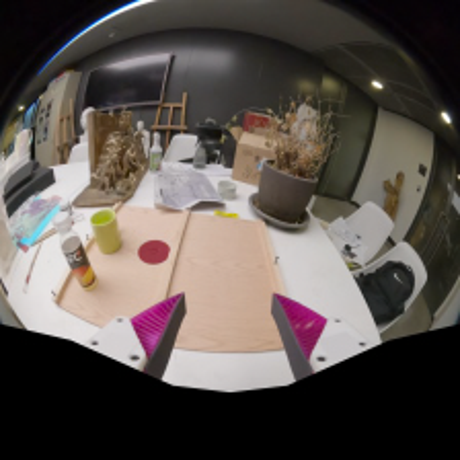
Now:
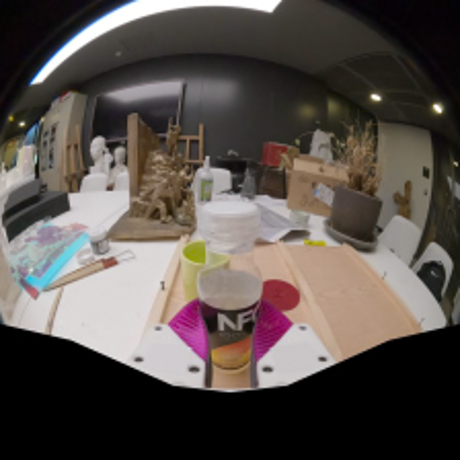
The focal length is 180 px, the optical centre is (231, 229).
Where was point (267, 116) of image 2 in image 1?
[254, 86]
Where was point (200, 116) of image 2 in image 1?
[185, 84]
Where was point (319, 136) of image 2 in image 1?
[304, 111]
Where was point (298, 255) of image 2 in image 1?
[198, 224]
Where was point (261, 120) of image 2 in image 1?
[247, 90]
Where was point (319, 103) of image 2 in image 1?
[314, 81]
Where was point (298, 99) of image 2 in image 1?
[290, 73]
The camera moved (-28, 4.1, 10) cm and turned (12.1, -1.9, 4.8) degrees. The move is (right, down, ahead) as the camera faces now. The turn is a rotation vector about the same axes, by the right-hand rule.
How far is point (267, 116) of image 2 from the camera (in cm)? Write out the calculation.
Match in image 1: (254, 86)
Lens distortion: too large to triangulate
Estimated depth ≈ 214.4 cm
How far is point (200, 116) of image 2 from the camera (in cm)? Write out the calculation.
Match in image 1: (185, 84)
Lens distortion: too large to triangulate
Estimated depth ≈ 205.3 cm
